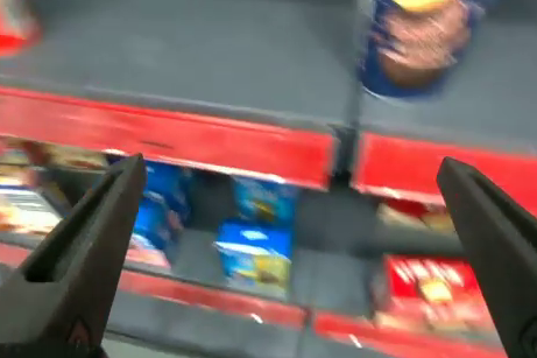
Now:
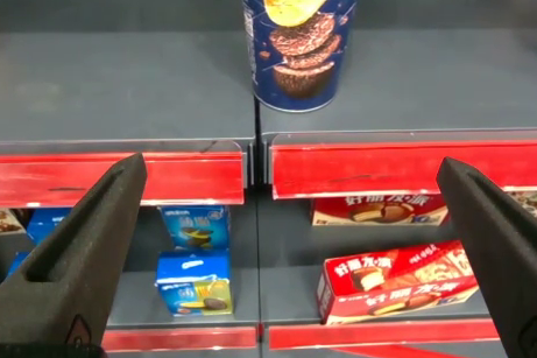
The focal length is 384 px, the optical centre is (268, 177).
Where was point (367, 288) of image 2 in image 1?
[430, 298]
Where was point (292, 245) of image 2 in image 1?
[360, 236]
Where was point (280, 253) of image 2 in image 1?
[345, 241]
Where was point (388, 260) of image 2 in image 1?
[455, 273]
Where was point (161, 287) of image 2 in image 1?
[221, 250]
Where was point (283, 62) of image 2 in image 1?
[396, 48]
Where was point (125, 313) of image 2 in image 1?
[184, 266]
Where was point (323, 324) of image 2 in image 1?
[372, 322]
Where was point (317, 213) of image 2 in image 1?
[390, 210]
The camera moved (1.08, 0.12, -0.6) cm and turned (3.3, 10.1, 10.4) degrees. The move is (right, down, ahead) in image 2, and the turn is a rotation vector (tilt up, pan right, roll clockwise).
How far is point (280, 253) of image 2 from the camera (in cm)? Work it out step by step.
Same point in image 1: (345, 241)
Lens distortion: small
With the camera's turn undone = (345, 241) rotated by (-3.3, -10.1, -10.4) degrees = (289, 253)
Parallax in x = 289 − 280 = 9 px, too small to triangulate
Depth by eye ≈ 63.2 cm
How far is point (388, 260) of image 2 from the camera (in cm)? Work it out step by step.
Same point in image 1: (455, 273)
Lens distortion: small
With the camera's turn undone = (455, 273) rotated by (-3.3, -10.1, -10.4) degrees = (394, 262)
Parallax in x = 394 − 388 = 6 px, too small to triangulate
Depth by eye ≈ 51.7 cm
